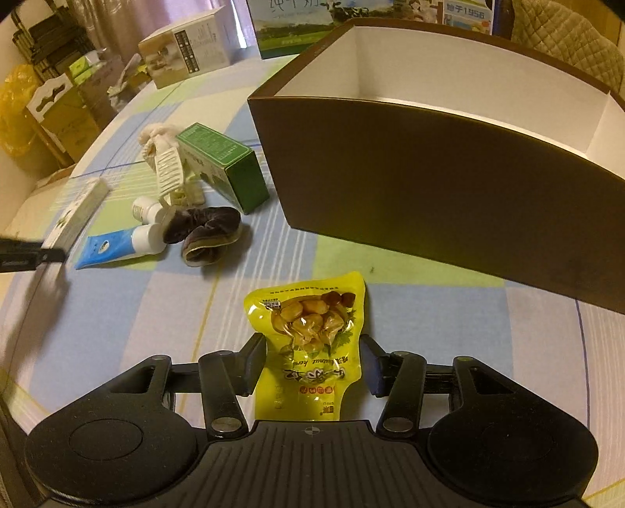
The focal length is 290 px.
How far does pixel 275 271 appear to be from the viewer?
0.721 feet

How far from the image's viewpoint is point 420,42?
9.53 inches

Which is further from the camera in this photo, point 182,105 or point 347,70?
point 182,105

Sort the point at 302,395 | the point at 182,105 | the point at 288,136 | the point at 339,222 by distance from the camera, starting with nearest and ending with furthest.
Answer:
1. the point at 302,395
2. the point at 288,136
3. the point at 339,222
4. the point at 182,105

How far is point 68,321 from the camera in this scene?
224 mm

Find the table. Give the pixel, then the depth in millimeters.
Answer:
[129,313], 219 millimeters

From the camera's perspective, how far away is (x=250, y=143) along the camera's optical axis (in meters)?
0.32

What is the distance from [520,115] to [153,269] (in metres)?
0.45

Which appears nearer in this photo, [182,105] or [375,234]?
[375,234]

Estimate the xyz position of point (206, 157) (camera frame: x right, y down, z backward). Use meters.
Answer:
(-0.090, -0.097, -0.226)

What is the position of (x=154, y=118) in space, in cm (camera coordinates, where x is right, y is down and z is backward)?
(-28.0, -27.0, -41.7)

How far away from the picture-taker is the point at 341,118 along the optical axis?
132 mm

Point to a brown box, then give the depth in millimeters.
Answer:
[430,168], 138 millimeters

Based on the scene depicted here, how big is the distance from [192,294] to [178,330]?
3.2cm

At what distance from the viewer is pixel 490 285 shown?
7.36 inches

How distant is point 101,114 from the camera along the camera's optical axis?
846mm

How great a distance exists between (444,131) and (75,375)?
0.33 metres

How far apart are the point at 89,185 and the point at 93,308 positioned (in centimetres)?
19.5

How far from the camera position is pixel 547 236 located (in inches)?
5.32

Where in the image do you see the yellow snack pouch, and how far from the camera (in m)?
(309,344), 0.140 m
